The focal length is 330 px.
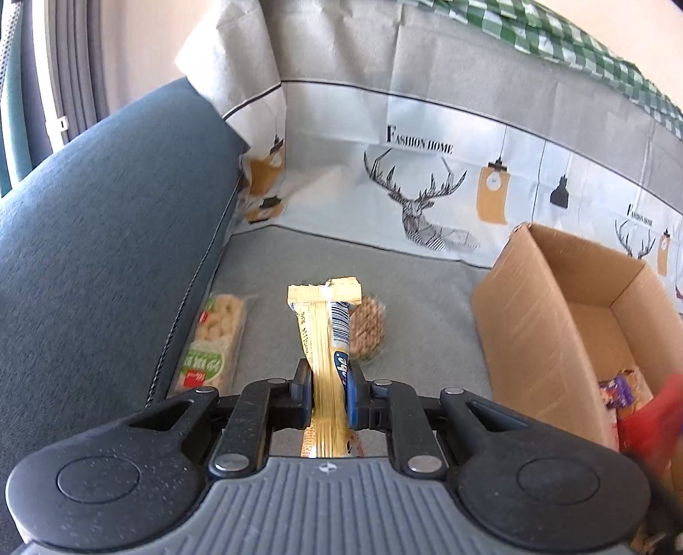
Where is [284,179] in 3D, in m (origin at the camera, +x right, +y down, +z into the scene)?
(-0.089, -0.155, 0.499)

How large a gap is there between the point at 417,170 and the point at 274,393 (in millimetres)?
517

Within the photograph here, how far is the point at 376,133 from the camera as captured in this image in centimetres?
48.5

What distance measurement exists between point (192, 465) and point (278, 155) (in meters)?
0.458

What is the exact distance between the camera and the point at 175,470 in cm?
5.2

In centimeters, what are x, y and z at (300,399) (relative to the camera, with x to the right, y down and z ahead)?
(-1.3, 3.9, 9.8)

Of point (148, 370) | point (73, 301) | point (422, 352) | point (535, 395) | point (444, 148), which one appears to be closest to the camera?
point (73, 301)

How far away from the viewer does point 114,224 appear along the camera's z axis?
0.183 m

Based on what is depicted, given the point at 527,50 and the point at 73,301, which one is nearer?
the point at 73,301

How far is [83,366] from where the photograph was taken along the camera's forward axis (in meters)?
0.132

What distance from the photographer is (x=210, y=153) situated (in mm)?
318

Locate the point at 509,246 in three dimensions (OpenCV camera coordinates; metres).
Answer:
(0.182, -0.034, 0.322)

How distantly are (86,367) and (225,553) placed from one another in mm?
156

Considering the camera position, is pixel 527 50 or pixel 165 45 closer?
pixel 527 50

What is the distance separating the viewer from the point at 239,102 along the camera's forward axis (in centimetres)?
36.2

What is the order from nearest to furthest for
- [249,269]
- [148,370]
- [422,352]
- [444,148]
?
[148,370] → [422,352] → [249,269] → [444,148]

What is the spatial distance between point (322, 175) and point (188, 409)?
0.474m

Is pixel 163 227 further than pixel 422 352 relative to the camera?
No

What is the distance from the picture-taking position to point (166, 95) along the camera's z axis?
0.338 m

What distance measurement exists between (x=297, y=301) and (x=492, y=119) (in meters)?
0.524

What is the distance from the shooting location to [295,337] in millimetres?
316

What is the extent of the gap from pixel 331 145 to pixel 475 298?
1.033 ft

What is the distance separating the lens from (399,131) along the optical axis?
49.5cm
